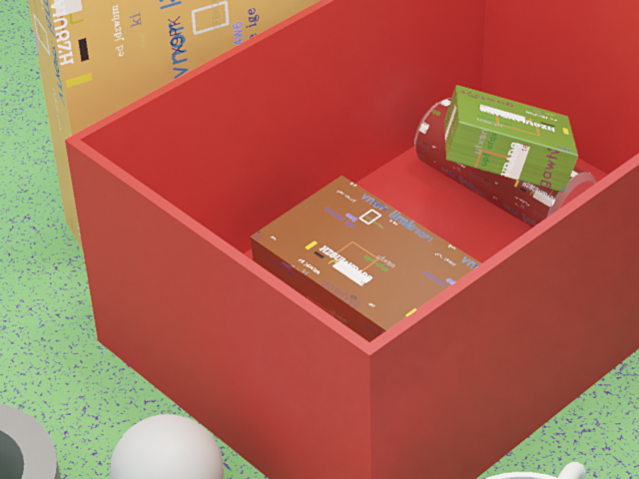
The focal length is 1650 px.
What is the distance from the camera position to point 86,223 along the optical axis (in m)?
1.028

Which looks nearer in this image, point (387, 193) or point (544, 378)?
point (544, 378)

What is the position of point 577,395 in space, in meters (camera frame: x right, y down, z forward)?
(0.164, 0.100, 1.052)

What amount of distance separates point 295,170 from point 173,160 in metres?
0.124

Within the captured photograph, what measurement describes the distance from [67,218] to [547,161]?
349mm

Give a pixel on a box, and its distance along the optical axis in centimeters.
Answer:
(509, 139), 108.2 centimeters

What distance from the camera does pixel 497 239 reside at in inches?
45.95

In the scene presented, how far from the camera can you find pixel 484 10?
1.231 m

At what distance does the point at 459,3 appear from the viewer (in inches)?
47.42

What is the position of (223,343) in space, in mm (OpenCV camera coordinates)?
(-56, 61, 967)

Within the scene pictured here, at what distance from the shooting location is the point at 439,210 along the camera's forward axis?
1.193 metres

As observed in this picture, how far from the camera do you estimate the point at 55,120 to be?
111.6 centimetres

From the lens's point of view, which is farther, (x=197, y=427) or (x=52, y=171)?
(x=52, y=171)

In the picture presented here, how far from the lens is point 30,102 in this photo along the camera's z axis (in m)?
1.312

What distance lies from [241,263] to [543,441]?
9.71 inches

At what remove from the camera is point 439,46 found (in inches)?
47.73

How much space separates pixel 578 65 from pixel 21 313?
43.2cm

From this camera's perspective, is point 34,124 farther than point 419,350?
Yes
